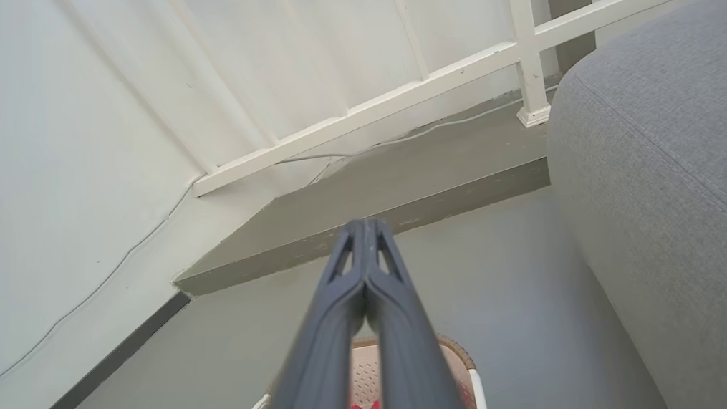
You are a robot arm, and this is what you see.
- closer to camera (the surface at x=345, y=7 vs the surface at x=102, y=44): The surface at x=102, y=44
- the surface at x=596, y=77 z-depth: 0.359 m
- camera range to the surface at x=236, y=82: 0.746 m
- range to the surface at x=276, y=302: 0.800 m
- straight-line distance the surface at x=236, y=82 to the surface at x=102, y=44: 0.294 m
